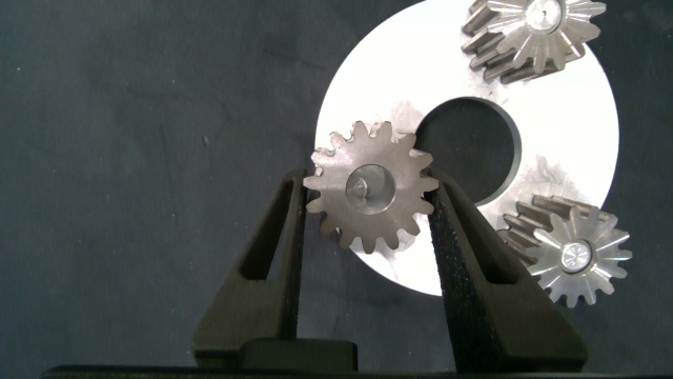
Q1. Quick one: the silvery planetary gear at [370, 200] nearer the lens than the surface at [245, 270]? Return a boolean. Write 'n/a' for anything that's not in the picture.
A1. false

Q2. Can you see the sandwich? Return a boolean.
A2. false

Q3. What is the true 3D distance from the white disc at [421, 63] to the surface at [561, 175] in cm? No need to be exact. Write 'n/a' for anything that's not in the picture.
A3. 8 centimetres

